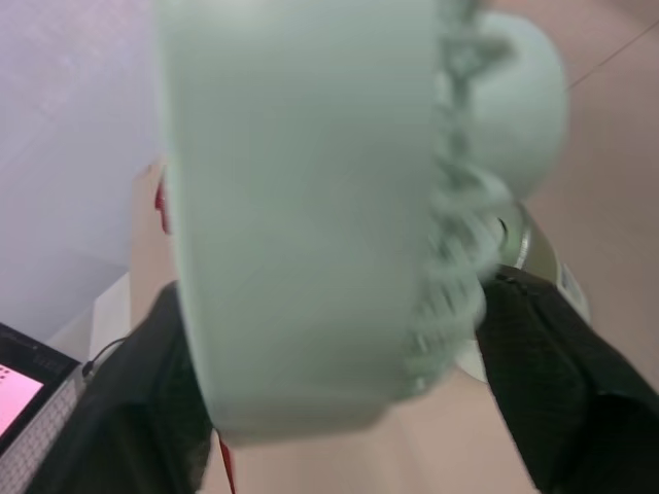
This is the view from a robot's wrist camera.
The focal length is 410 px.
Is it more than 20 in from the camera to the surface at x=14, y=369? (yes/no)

Yes

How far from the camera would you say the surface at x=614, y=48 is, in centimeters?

Depth: 28.0 cm.

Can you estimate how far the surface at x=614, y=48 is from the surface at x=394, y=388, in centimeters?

~32.9 cm

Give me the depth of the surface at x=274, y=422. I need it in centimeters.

About 6.4 cm from the camera.

